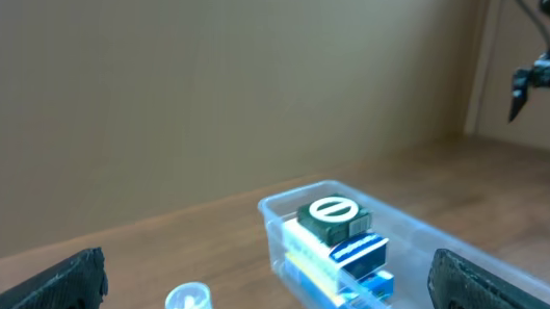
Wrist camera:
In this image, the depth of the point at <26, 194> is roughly 20.5 inches.
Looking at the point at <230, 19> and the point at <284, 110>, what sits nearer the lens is the point at <230, 19>.
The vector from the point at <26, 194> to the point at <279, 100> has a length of 18.5 inches.
